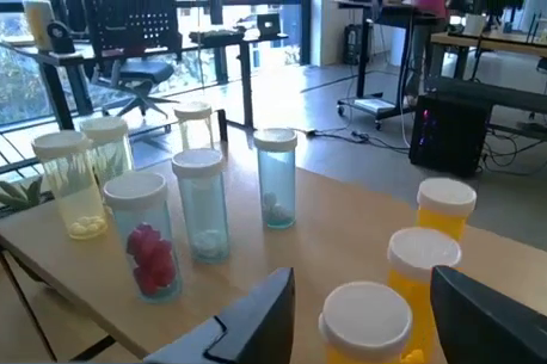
> Are my finger tips less than 2 inches off from the yellow medicine bottle at <424, 250>?
Yep.
> Tell me the sideways distance I'd have to cover to line up with the round white cap at <446, 195>. [inches]
Right 1.6 inches.
> How far does the arm still need to advance before the fingertips are even with the round white cap at <446, 195>? [inches]
About 2.9 inches.
